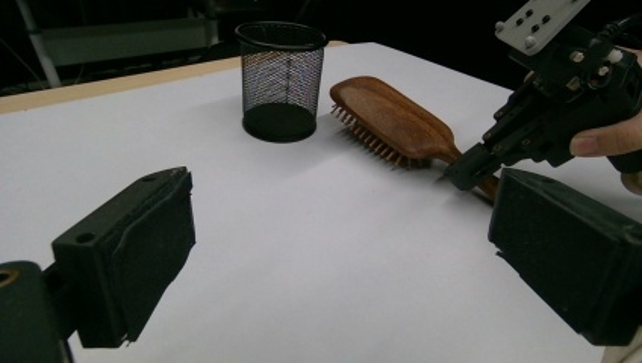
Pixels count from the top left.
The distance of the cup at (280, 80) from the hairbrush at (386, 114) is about 4.2 in.
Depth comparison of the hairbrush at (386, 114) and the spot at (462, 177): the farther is the hairbrush at (386, 114).
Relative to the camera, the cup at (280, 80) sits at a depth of 12.0 in.
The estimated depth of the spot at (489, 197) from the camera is 11.8 in.
